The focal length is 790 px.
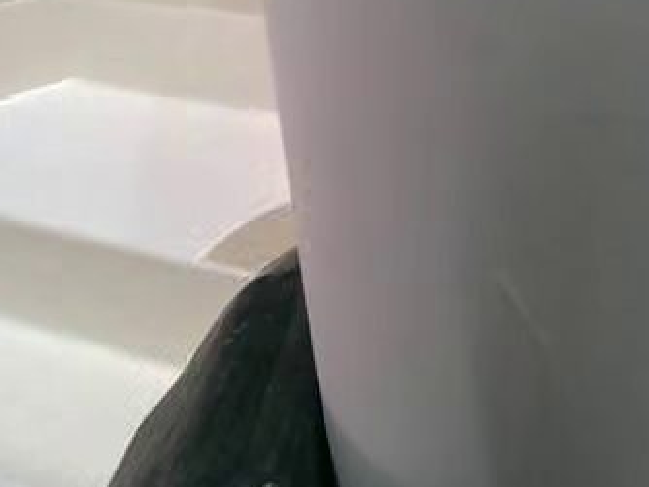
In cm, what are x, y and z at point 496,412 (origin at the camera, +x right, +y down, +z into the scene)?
(1.2, 1.2, 5.5)

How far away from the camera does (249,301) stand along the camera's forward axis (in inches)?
2.83

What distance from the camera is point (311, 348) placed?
0.220 feet

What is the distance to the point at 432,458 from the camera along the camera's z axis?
5.9 centimetres

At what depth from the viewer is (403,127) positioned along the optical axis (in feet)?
0.169

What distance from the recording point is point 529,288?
0.051 metres

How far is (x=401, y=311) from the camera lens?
0.182ft

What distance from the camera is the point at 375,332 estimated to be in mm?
58

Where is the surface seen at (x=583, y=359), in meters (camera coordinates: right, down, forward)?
(0.018, 0.008, 0.052)

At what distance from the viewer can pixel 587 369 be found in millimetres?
52

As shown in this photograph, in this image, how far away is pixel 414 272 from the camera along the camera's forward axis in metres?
0.054

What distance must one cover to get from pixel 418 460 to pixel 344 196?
0.021 m

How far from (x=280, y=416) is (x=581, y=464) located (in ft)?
0.074

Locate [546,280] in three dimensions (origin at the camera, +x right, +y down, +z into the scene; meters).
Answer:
(0.015, 0.002, 0.051)
